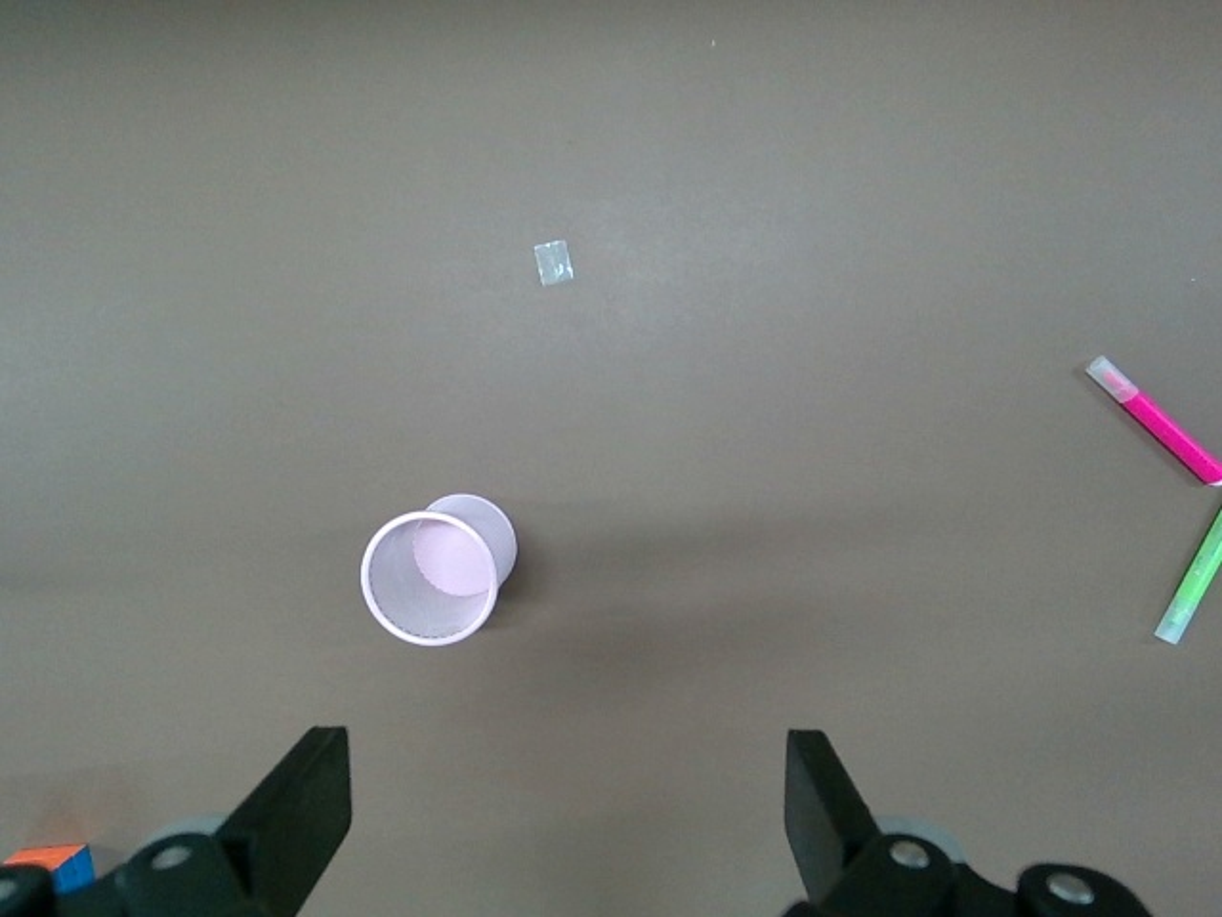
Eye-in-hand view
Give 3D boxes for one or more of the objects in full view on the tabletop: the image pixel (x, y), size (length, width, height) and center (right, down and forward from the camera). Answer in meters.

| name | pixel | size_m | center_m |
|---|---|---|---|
| white cup | [434, 575] | [0.089, 0.088, 0.100] | [-0.113, 0.072, 0.524] |

